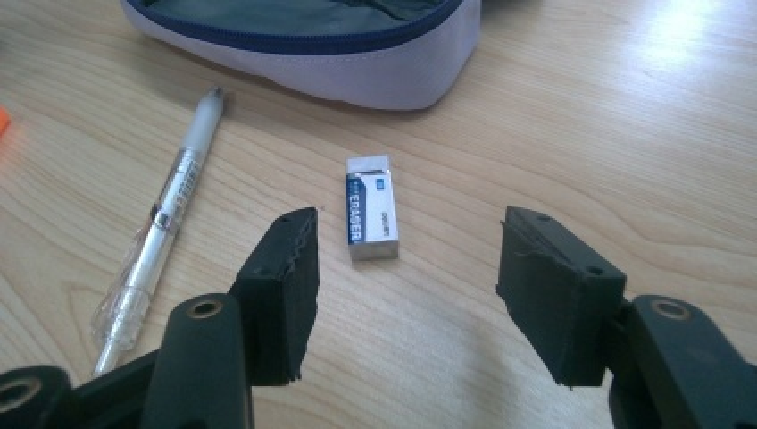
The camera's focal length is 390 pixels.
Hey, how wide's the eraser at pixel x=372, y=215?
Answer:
0.7 in
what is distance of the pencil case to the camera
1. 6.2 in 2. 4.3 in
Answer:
1
